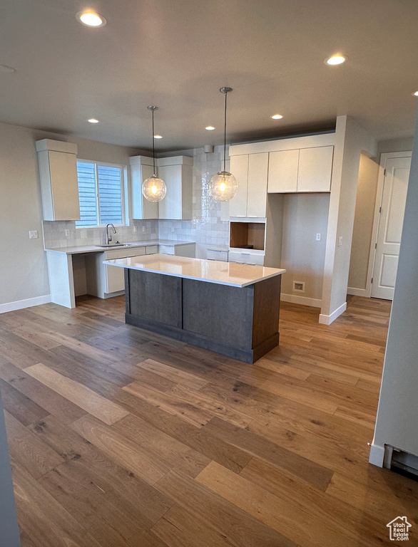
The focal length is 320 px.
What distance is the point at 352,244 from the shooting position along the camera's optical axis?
5660 millimetres

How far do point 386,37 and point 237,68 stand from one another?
1.04 meters

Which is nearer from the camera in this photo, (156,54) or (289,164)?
(156,54)

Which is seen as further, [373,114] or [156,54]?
[373,114]

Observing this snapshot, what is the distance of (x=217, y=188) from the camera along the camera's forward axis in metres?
3.36

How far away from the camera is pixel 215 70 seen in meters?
2.57

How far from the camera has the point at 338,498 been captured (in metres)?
1.70

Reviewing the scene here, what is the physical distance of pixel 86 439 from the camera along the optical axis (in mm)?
2123

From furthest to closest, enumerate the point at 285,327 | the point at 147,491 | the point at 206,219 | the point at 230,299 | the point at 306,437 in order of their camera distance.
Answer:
the point at 206,219 > the point at 285,327 > the point at 230,299 > the point at 306,437 > the point at 147,491

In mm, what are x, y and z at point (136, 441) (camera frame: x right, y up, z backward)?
(-478, -1114, -2107)

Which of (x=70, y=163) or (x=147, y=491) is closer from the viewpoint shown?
(x=147, y=491)

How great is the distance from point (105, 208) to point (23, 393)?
389 cm

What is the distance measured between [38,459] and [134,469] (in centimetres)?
61

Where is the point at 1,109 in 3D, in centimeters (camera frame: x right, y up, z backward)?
(-238, 188, -366)

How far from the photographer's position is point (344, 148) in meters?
3.85

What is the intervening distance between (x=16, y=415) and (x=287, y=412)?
203cm

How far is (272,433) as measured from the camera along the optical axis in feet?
7.22

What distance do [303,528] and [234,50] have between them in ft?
9.54

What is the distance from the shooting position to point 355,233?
558 centimetres

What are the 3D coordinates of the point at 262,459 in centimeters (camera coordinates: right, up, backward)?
(33, -115, -197)

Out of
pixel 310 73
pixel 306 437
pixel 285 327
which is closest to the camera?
pixel 306 437

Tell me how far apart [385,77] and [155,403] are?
10.7 feet

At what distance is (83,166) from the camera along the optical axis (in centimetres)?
541
